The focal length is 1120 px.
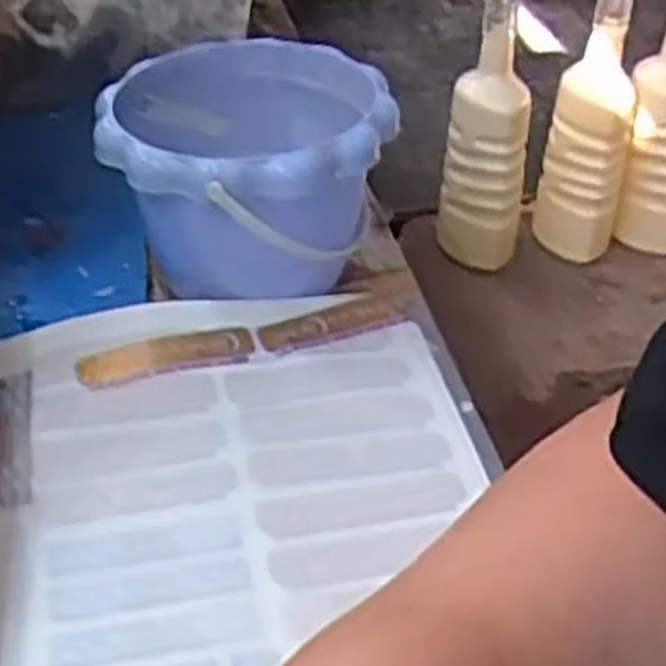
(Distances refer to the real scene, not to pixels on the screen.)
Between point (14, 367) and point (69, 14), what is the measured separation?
33.9 centimetres

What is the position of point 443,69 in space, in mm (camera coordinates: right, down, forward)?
(160, -385, 1642)

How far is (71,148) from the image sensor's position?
0.77 metres

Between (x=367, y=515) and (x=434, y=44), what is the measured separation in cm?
129.7

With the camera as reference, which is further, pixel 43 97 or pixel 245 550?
pixel 43 97

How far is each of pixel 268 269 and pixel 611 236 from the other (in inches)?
25.67

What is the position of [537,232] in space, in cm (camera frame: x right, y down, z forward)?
(21.9, -10.9, 122.6)

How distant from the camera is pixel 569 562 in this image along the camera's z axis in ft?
1.00

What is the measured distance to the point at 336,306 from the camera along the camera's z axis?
61.1 cm

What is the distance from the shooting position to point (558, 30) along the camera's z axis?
1.83 m

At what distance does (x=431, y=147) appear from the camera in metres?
1.47

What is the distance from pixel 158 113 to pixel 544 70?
1.20 meters

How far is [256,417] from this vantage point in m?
0.55

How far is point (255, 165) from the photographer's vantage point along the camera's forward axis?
1.746 ft

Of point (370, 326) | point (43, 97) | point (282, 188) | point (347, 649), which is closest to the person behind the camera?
point (347, 649)

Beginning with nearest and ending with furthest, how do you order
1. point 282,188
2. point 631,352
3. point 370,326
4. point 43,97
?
point 282,188 → point 370,326 → point 43,97 → point 631,352

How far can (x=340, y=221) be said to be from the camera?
0.59 metres

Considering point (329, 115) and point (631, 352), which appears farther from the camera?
point (631, 352)

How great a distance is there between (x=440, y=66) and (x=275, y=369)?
1.15 m

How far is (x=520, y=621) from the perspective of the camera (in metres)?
0.28

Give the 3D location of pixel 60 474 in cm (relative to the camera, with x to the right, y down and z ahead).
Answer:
(-12.9, 6.7, 51.9)

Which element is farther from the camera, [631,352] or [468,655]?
[631,352]

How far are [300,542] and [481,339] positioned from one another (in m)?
0.59
